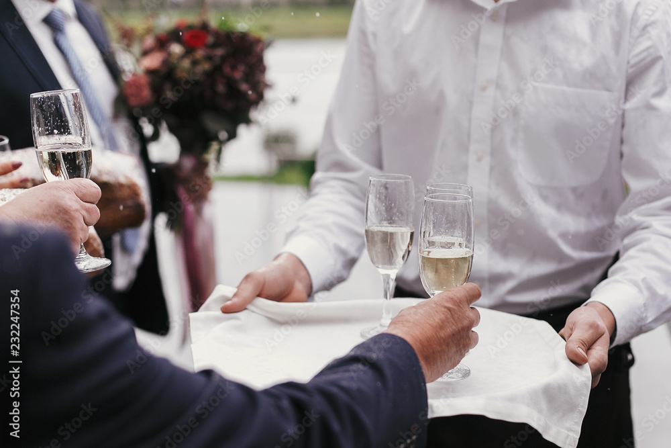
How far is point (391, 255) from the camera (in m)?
1.132
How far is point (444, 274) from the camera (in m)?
1.038
